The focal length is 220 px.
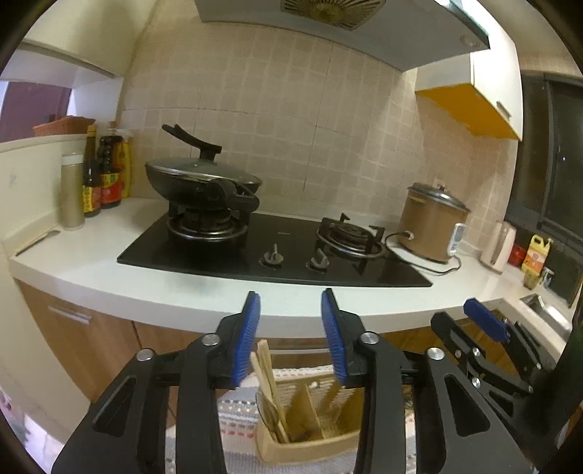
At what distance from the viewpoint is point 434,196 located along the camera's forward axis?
2.073 feet

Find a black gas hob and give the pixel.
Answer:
(277, 252)

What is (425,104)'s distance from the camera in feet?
2.547

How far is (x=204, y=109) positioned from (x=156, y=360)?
843 millimetres

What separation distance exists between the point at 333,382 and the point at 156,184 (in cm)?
49.4

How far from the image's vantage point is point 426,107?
2.573ft

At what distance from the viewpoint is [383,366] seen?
61 millimetres

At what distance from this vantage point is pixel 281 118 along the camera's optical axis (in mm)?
735

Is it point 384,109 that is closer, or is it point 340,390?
point 340,390

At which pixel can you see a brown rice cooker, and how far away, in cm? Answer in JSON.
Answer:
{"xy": [434, 226], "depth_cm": 65.0}

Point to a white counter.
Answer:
(91,263)

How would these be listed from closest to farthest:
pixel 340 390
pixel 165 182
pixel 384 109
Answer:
1. pixel 340 390
2. pixel 165 182
3. pixel 384 109

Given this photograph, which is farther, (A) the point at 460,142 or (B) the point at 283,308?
(A) the point at 460,142

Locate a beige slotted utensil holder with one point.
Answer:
(310, 434)

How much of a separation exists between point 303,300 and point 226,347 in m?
0.298

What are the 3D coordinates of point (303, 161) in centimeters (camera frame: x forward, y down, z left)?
(81.4, -30.5, -4.8)

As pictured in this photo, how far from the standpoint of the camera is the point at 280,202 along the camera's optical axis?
2.811 ft

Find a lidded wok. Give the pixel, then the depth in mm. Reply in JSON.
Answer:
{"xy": [202, 182], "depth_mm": 391}

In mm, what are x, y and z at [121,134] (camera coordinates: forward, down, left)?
(550, -376, 597)

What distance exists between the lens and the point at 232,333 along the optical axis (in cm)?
8.3

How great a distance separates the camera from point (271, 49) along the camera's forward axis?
1.996 feet

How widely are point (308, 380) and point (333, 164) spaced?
79.8 cm
